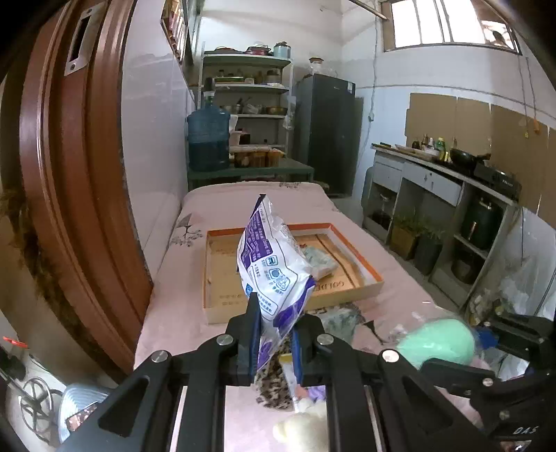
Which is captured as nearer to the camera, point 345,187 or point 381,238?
point 381,238

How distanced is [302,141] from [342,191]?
83.3cm

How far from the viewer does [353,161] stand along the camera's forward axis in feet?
8.029

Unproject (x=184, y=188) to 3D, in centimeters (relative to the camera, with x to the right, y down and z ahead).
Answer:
(-45.6, -26.9, 97.5)

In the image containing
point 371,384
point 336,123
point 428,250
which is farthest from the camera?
point 336,123

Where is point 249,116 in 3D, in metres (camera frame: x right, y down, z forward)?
(-0.281, -1.347, 1.977)

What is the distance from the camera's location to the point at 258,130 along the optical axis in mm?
2279

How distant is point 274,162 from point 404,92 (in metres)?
1.657

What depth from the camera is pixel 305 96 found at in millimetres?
1987

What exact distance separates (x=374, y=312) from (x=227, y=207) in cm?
53.1

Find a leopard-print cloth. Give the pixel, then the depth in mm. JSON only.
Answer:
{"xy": [275, 389], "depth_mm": 184}

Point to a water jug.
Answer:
(209, 139)

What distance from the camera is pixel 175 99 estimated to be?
62.9cm

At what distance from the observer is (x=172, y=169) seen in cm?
65.6

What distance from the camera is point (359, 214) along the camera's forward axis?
7.013ft

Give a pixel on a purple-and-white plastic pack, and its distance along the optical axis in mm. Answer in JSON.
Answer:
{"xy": [273, 271], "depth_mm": 113}

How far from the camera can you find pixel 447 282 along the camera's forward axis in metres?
1.021

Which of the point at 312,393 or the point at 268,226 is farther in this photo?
the point at 312,393

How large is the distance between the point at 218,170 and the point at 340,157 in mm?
1708

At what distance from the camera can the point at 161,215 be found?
1.559 ft

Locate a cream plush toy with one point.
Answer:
(301, 429)
